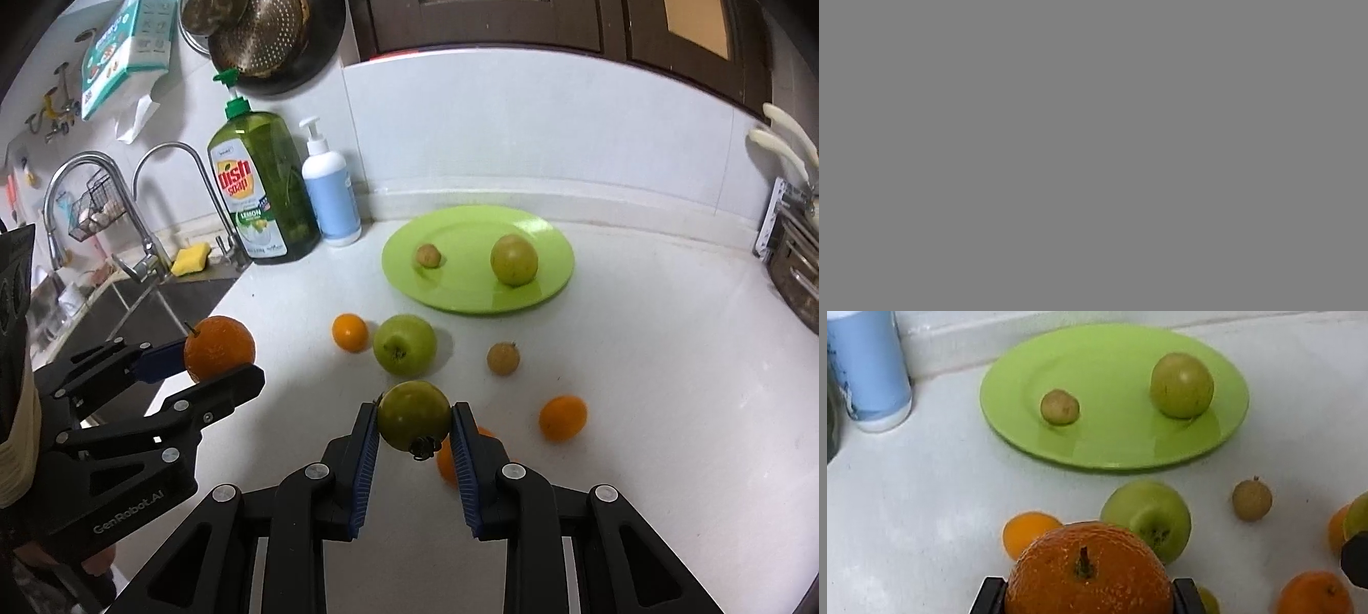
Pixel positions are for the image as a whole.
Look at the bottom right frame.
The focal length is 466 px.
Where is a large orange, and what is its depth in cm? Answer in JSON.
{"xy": [1090, 613], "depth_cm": 9.3}
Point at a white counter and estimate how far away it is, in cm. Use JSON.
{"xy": [851, 564], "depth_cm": 26.6}
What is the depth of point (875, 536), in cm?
28.3
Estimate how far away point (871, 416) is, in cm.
35.4
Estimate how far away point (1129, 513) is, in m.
0.24
